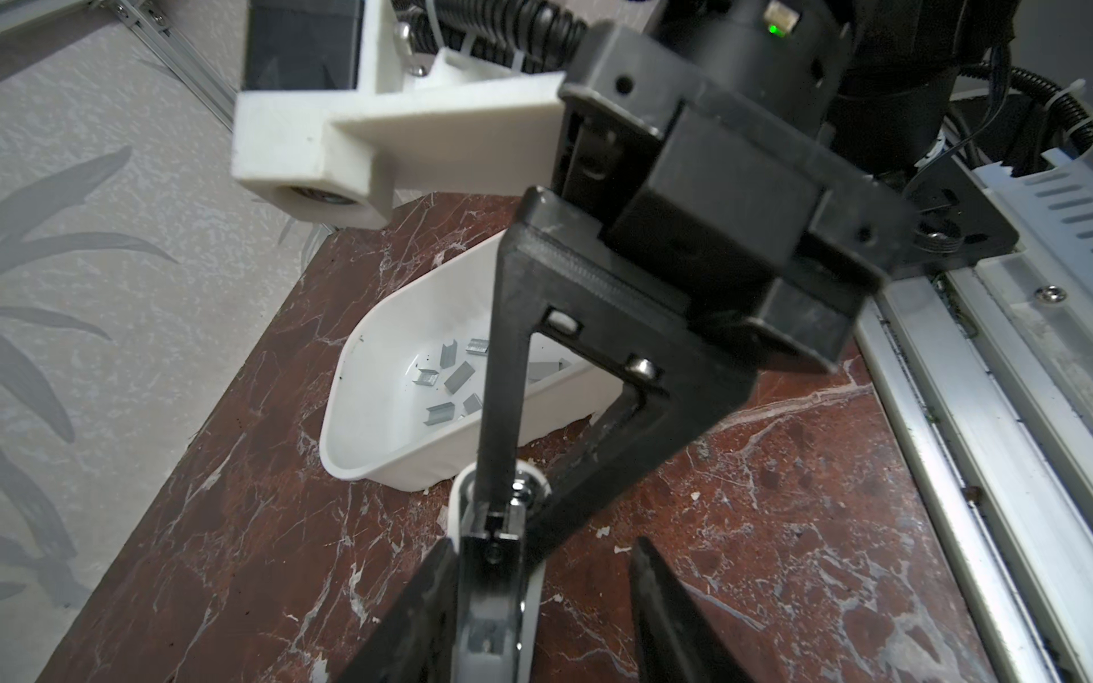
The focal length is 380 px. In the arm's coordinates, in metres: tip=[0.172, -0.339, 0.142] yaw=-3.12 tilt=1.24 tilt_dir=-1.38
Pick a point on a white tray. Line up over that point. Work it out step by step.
White tray: pixel (377, 442)
Going straight down, the gripper lands at: (541, 561)
Offset right in the picture ≈ -0.195 m
Offset up in the picture ≈ 0.126 m
Picture right, in the arm's axes = (cos(yaw), sin(yaw)) = (cos(-3.12), sin(-3.12)) = (-1.000, -0.022)
Picture up, in the arm's axes = (-sin(yaw), cos(yaw)) = (0.022, -1.000)
Move = offset right × picture right + offset up × picture up = -0.195 × (-1.000, -0.022) + 0.126 × (0.022, -1.000) = (0.198, -0.122) m
Target = tip + move = (0.172, -0.339) + (0.198, -0.122) = (0.370, -0.461) m
Distance to move = √(0.198² + (-0.122)²) = 0.233 m
Lined up before moving (within 0.02 m)? 0.233 ≥ 0.02, so no
